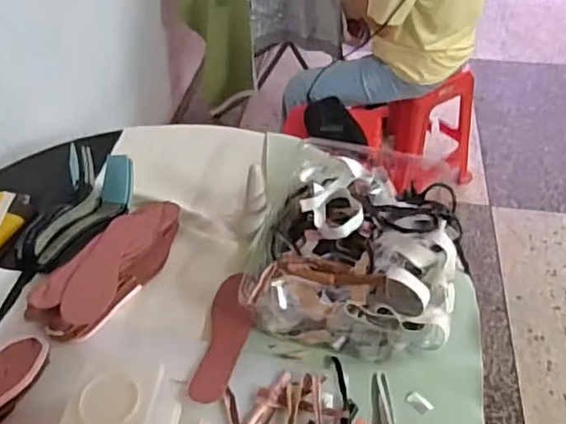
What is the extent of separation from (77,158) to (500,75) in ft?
7.312

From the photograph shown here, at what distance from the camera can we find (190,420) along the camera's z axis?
73.7 cm

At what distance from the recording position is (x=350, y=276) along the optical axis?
2.636 ft

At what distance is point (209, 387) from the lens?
2.521ft

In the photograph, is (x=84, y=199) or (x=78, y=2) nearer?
(x=84, y=199)

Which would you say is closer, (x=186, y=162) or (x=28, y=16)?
(x=186, y=162)

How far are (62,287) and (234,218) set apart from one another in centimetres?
30.6

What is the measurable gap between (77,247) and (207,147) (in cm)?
34.4

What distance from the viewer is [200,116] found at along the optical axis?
237.2cm

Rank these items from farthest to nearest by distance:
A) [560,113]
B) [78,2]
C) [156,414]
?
[560,113] → [78,2] → [156,414]

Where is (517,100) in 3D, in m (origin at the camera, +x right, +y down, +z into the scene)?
(0.982, -0.467, 2.472)

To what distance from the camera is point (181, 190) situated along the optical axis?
3.443ft

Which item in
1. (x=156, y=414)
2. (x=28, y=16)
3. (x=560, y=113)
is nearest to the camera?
(x=156, y=414)

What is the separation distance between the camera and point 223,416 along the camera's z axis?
2.429ft

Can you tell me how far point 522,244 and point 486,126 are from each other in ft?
2.074

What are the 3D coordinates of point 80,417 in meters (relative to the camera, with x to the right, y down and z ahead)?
(-0.222, 0.226, 0.637)

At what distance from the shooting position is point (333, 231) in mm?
883

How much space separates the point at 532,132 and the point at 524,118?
0.093m

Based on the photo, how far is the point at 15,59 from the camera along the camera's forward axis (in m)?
1.265

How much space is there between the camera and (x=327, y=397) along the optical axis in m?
0.762

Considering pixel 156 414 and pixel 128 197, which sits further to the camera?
pixel 128 197

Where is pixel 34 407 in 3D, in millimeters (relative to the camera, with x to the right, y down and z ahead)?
(-312, 245, 728)

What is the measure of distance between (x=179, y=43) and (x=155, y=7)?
0.198m
